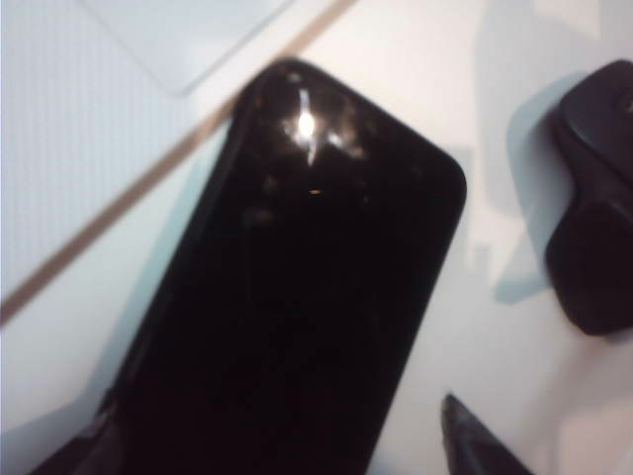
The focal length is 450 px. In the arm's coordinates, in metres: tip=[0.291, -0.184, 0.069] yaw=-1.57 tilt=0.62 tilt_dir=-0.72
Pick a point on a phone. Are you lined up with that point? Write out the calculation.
Phone: pixel (298, 298)
Going straight down, the gripper lands at: (240, 369)
Offset right in the picture: about 0.016 m
Offset up in the picture: about 0.019 m
Picture right, in the arm's axes = (cos(yaw), sin(yaw)) = (cos(-1.57), sin(-1.57)) = (0.001, -1.000)
Picture up, in the arm's axes = (-sin(yaw), cos(yaw)) = (1.000, 0.001)
Move = offset right * picture right + offset up * picture up = 0.016 * (0.001, -1.000) + 0.019 * (1.000, 0.001) = (0.019, -0.016) m
Target = tip + move = (0.291, -0.184) + (0.019, -0.016) = (0.310, -0.200) m
Length of the move = sqrt(0.019^2 + (-0.016)^2) = 0.025 m
Lined up (within 0.02 m)? 0.025 >= 0.02, so no
